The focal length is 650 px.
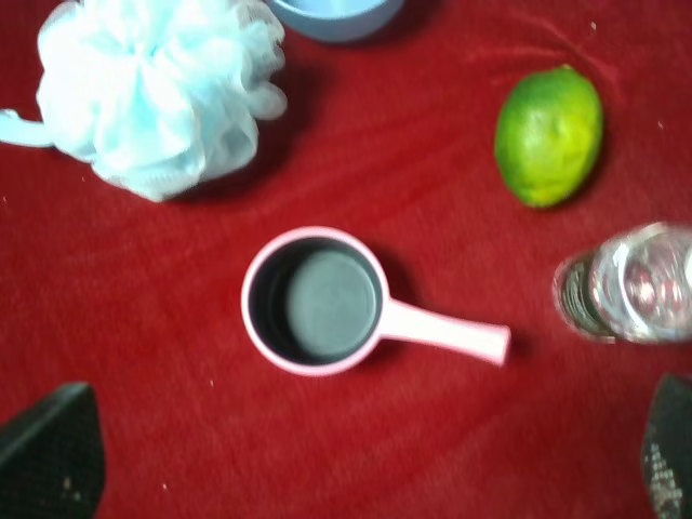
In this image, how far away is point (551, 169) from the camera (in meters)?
0.390

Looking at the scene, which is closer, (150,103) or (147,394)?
(150,103)

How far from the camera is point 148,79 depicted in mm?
351

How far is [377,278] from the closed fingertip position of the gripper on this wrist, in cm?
26.6

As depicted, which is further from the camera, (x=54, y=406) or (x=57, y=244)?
(x=57, y=244)

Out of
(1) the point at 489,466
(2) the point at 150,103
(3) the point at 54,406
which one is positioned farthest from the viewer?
(1) the point at 489,466

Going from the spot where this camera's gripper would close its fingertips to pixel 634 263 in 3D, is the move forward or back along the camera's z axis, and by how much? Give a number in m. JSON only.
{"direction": "forward", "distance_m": 0.197}

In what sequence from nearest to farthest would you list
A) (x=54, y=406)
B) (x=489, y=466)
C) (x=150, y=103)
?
(x=54, y=406) → (x=150, y=103) → (x=489, y=466)

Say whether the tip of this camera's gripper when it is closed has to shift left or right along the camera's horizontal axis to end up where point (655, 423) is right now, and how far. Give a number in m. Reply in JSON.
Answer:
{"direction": "right", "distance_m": 0.050}

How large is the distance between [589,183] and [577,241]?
0.040 meters

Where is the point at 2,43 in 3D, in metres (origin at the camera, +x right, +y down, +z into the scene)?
(-0.243, -0.153, 0.460)

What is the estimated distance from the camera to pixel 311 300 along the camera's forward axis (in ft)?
1.435

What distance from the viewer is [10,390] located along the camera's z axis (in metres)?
0.442

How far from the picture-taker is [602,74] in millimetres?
445

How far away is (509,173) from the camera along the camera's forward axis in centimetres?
40.7

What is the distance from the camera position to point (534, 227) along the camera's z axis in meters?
0.439

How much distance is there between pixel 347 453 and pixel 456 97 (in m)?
0.249

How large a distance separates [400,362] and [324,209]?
11.5 cm

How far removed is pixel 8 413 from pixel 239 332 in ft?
0.534

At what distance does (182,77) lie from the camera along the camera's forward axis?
1.156ft

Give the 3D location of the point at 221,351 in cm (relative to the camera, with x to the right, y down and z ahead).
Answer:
(-8.8, 5.9, 43.9)

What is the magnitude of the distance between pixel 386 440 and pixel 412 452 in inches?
0.72

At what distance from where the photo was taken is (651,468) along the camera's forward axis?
119 millimetres

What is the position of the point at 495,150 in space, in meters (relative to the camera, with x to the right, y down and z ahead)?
(0.091, -0.071, 0.416)

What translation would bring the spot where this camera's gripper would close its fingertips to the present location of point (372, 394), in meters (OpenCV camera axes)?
(0.010, 0.056, 0.309)

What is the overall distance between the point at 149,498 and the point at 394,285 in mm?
212
